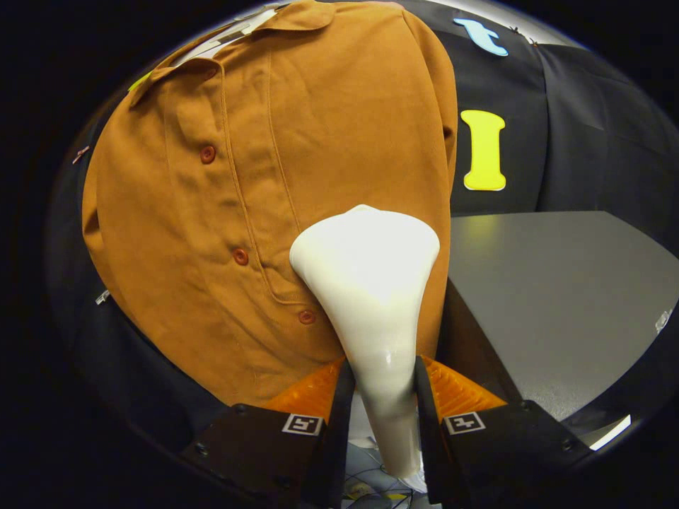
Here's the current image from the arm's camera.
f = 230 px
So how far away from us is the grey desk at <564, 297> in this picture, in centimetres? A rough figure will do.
~12 cm

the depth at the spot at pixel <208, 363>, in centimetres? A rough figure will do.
~21 cm

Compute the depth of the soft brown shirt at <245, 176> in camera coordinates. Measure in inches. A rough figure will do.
~6 in

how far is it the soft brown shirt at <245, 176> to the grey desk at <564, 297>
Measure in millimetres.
~283 mm

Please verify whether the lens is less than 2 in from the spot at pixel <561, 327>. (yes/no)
no

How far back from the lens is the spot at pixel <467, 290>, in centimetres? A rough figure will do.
~17 cm

